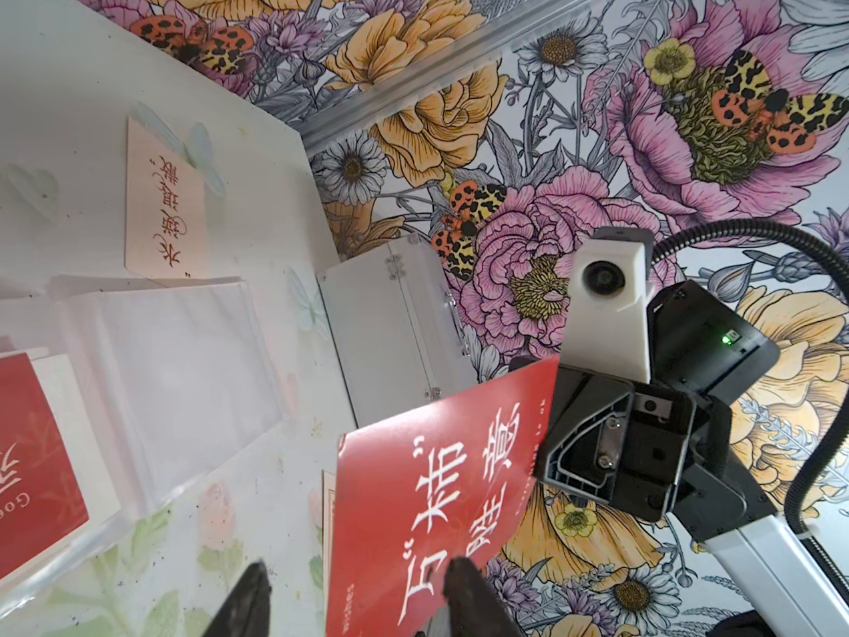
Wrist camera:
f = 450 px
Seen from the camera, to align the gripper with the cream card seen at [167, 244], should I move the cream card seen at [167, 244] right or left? right
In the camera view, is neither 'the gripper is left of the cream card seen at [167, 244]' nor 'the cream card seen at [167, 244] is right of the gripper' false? no
